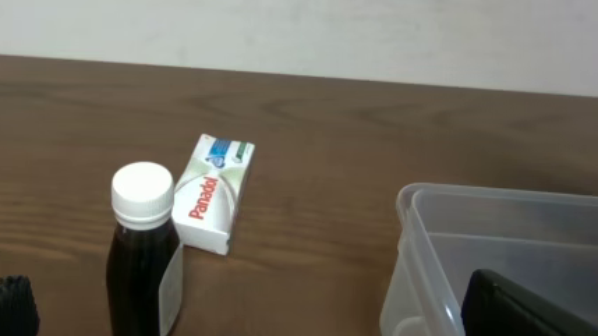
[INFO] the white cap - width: 0.029 metres
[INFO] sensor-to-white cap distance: 0.220 metres
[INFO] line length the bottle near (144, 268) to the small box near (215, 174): 0.150 metres
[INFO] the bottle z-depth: 0.224 metres
